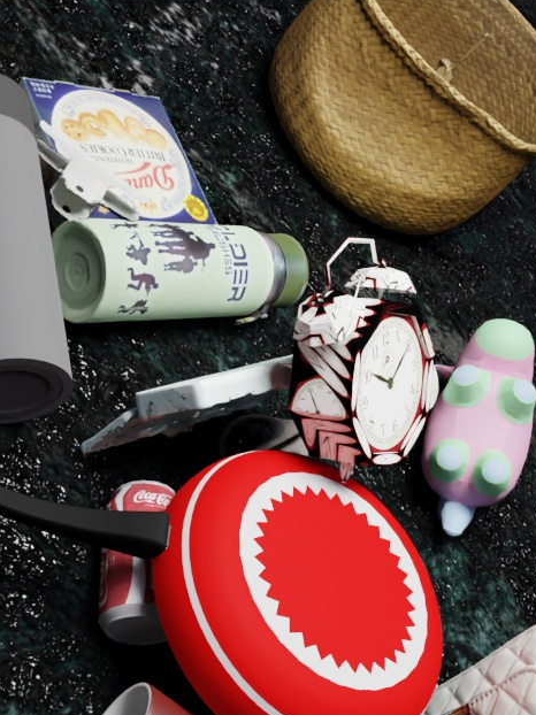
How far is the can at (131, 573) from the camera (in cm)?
68.3
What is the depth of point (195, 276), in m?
0.802
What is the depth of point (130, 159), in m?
0.855
